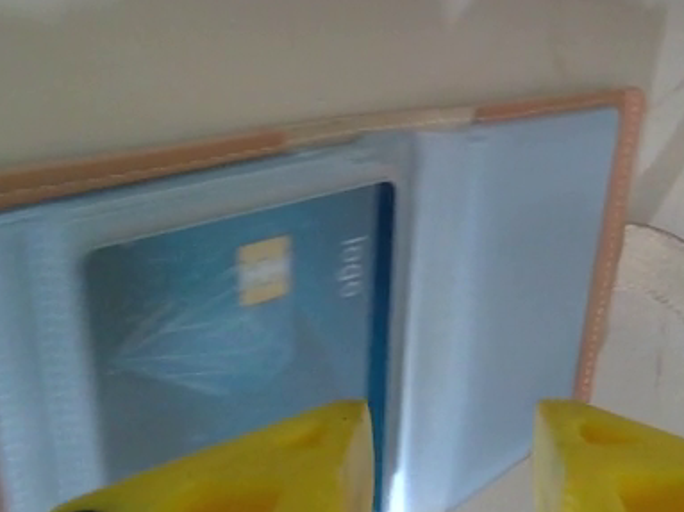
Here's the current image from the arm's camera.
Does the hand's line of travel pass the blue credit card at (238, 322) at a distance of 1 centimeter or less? No
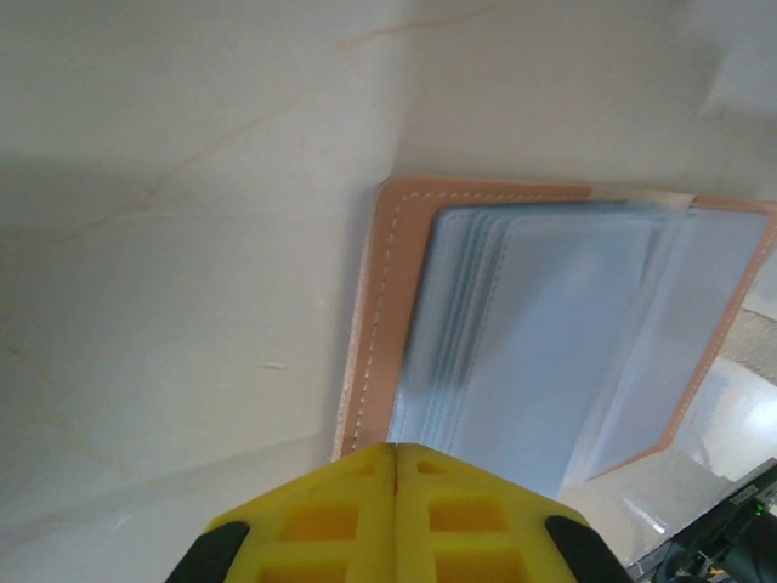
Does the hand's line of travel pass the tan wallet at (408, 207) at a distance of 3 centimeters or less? No
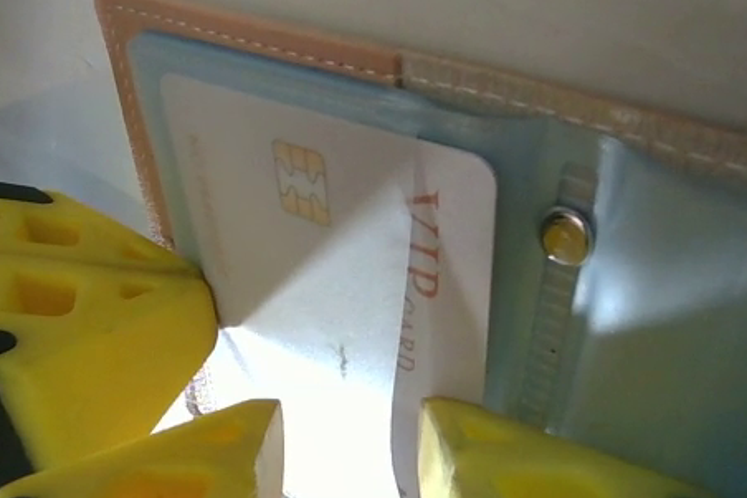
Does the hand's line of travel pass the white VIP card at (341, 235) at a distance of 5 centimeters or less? Yes
